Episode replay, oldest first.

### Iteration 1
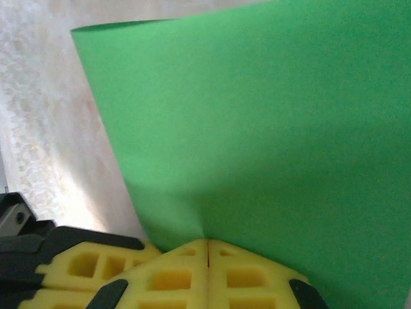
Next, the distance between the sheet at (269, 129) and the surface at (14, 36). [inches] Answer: 12.1 in
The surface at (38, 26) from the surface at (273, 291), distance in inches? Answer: 9.5 in

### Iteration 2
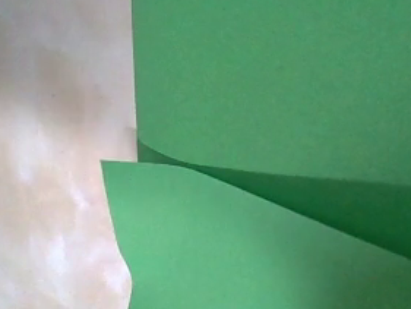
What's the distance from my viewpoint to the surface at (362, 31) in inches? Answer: 2.9 in

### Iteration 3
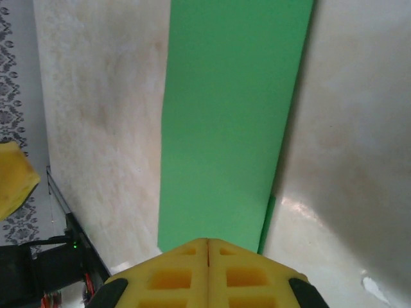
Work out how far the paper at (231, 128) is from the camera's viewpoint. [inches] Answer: 5.1 in
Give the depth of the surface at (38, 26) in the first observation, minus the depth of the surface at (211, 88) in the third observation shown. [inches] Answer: 2.4 in
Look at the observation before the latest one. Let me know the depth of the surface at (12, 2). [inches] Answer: 5.8 in
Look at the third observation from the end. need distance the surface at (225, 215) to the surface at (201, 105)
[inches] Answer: 1.5 in
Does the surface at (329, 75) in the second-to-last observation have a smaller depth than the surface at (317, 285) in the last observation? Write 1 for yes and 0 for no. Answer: 1
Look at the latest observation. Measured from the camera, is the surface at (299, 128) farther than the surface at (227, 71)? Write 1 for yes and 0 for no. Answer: 0
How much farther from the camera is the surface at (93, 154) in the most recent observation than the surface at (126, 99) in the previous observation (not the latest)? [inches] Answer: 7.7 in
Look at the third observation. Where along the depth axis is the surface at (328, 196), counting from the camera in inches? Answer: 3.8 in
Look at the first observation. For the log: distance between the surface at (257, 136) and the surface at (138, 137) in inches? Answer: 2.3 in
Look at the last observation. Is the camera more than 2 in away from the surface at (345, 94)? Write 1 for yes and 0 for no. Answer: 1
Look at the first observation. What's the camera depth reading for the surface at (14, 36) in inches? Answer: 10.1 in
